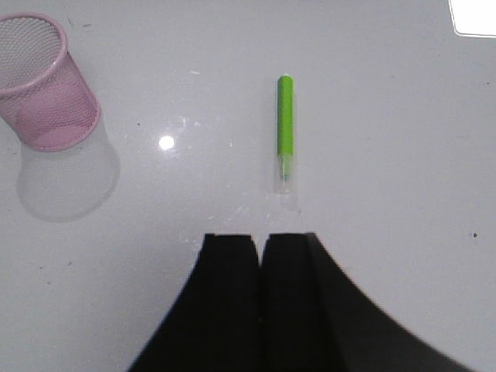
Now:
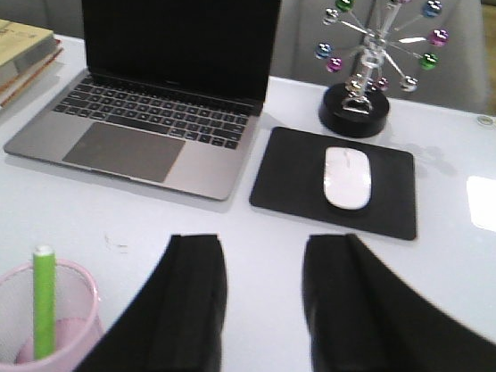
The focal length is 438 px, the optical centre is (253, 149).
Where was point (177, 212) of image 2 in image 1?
out of view
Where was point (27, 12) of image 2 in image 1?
out of view
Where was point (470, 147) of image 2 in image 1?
out of view
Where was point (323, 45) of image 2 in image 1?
out of view
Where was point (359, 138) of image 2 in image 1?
out of view
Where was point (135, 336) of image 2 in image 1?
on the gripper
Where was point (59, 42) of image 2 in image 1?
out of view
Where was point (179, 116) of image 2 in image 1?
out of view
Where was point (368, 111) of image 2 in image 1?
out of view
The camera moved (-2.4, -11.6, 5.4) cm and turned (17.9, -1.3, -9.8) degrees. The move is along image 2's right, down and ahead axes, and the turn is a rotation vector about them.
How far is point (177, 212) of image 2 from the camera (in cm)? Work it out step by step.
Match in image 1: out of view, so can't triangulate
Depth by eye ≈ 52.7 cm
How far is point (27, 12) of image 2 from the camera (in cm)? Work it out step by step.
Match in image 1: out of view, so can't triangulate
Depth by eye ≈ 102.5 cm
